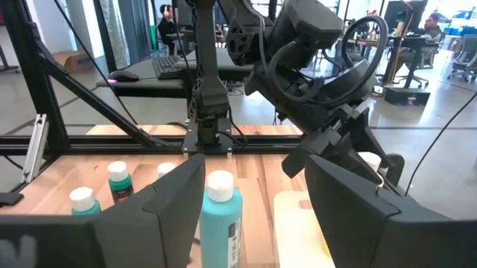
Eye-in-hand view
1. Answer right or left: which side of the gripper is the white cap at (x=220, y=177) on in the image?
left
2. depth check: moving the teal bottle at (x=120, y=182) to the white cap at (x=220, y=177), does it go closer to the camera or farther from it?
closer
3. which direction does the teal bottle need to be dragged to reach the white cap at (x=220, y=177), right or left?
right
